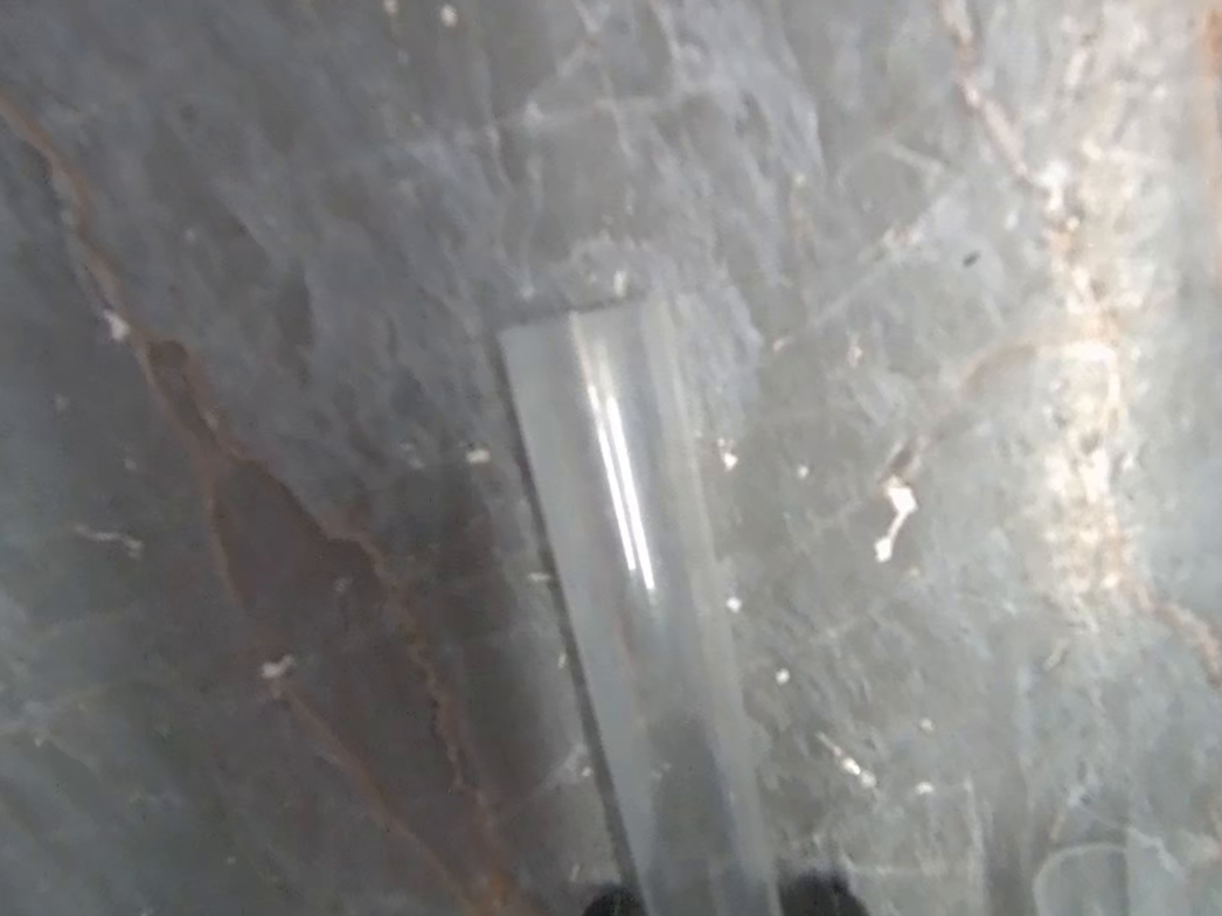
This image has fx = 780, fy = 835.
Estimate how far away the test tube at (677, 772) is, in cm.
8.8
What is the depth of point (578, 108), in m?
0.07
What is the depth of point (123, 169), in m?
0.07
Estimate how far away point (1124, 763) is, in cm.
8.7
